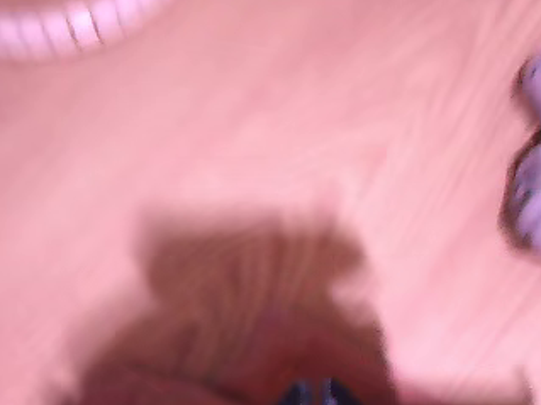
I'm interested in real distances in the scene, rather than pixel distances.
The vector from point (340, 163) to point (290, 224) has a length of 4 centimeters.
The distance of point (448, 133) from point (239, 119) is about 10 centimeters.
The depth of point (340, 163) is 37 centimeters.
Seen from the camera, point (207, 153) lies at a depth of 38 centimeters.
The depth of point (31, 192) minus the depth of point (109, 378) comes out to 5 centimeters.
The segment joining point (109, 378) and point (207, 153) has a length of 12 centimeters.
